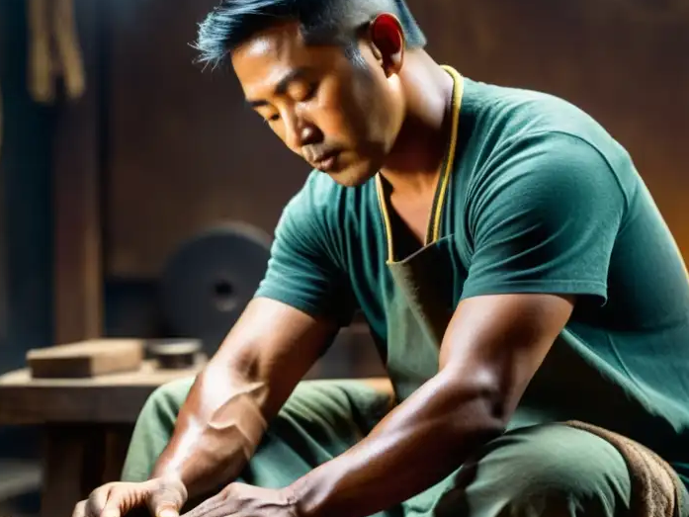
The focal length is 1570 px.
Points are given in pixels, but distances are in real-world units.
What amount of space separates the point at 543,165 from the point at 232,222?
14.2 ft

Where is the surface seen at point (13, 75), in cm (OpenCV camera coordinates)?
(-160, -88, 760)

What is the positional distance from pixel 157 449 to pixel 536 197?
1.13 meters

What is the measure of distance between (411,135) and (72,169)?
4239mm

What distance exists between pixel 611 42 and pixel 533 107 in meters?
3.66

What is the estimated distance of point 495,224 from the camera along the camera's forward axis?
3.29m

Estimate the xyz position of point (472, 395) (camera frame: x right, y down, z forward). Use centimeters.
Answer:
(26, 28, 318)

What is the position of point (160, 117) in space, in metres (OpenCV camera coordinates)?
(-0.89, -0.68, 7.59)

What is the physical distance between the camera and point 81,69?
7.36m

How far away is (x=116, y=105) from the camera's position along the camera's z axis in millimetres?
7613

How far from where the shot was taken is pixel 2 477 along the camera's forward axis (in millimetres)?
7015

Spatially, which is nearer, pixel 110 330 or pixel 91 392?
pixel 91 392

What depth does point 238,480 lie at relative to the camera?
3697 millimetres

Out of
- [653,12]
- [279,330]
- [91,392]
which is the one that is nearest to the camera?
[279,330]

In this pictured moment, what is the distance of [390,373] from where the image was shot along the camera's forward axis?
381 centimetres

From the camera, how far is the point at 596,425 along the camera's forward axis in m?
3.49

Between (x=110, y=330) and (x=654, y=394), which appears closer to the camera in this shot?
(x=654, y=394)

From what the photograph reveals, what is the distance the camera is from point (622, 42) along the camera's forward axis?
700cm

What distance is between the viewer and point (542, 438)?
10.6 ft

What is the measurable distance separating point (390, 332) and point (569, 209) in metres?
0.68

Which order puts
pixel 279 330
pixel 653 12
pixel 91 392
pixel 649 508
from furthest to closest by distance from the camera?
pixel 653 12 → pixel 91 392 → pixel 279 330 → pixel 649 508

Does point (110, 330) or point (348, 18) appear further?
point (110, 330)

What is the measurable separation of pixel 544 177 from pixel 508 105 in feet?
1.05
